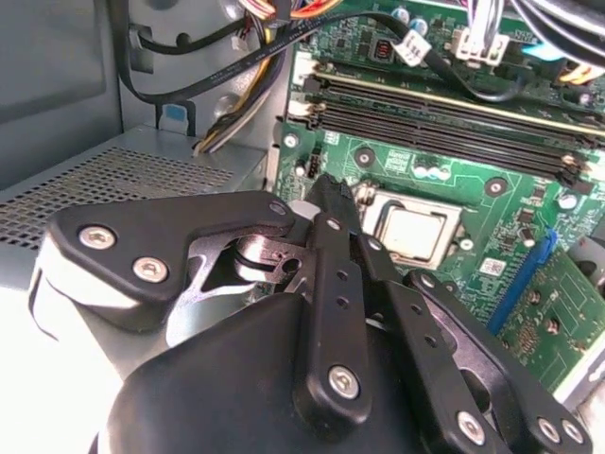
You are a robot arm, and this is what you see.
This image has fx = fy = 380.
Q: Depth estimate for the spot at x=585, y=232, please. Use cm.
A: Approx. 21.3cm
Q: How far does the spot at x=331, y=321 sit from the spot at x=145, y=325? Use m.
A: Approx. 0.036m
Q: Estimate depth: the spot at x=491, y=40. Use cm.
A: Approx. 14.8cm
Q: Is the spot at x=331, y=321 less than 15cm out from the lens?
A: Yes
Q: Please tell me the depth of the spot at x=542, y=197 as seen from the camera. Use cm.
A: Approx. 20.8cm
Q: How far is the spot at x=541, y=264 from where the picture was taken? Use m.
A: Approx. 0.214m
